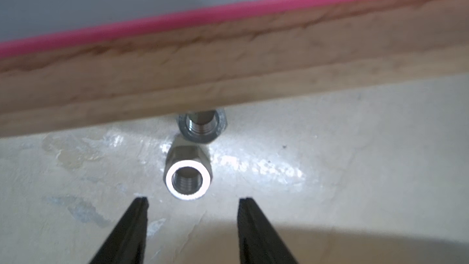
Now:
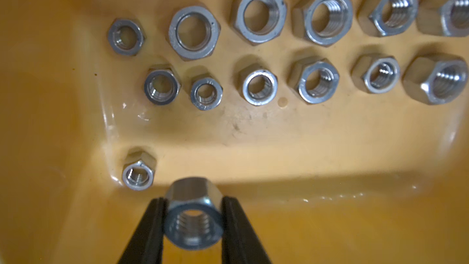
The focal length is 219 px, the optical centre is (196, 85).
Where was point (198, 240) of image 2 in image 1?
moved
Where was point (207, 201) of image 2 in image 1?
moved
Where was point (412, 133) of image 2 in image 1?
out of view
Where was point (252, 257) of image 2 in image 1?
on the gripper
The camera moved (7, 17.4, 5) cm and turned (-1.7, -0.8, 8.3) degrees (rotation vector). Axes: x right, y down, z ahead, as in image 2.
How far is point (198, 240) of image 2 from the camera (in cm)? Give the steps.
In image 1: it moved, so can't triangulate
Depth ~ 8.7 cm
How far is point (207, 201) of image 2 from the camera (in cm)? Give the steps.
In image 1: it moved, so can't triangulate
Depth ~ 8.2 cm
